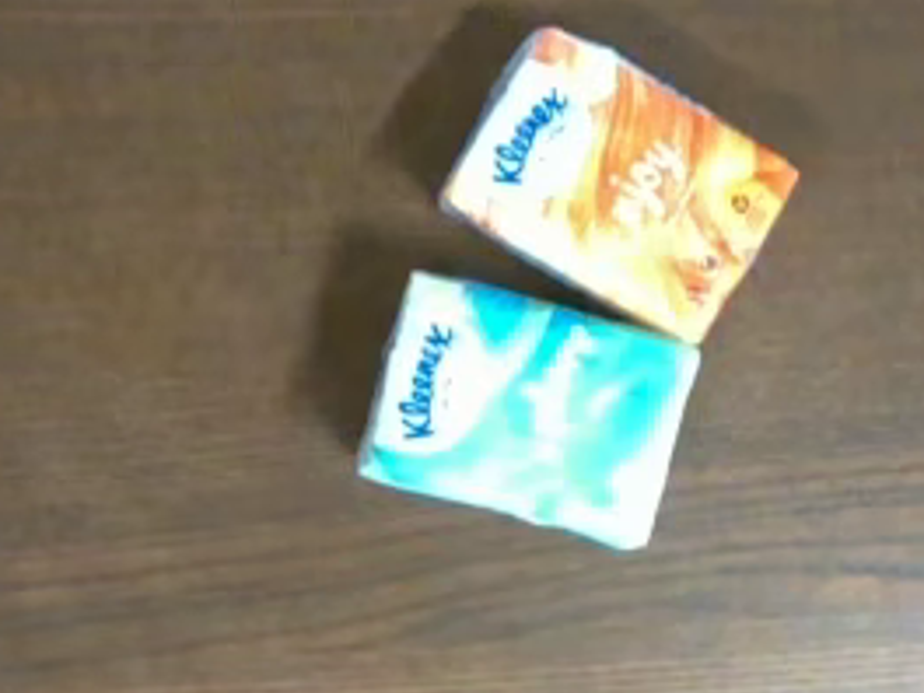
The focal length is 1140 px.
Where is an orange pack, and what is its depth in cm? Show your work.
Position in the image: (610, 180)
Edges: (489, 106), (750, 263)
Apparent span = √((750 − 489)² + (263 − 106)²) = 305 px
True span ≈ 7.6 cm
Distance from the camera = focal length × true span / apparent span = 1140 × 7.6 / 305 = 28.4 cm
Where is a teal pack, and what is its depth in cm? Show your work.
Position in the image: (533, 393)
Edges: (385, 371), (669, 448)
Apparent span = √((669 − 385)² + (448 − 371)²) = 294 px
True span ≈ 7.1 cm
Distance from the camera = focal length × true span / apparent span = 1140 × 7.1 / 294 = 27.5 cm
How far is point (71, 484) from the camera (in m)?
0.296
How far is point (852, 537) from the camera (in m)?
0.308
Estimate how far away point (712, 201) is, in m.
0.283
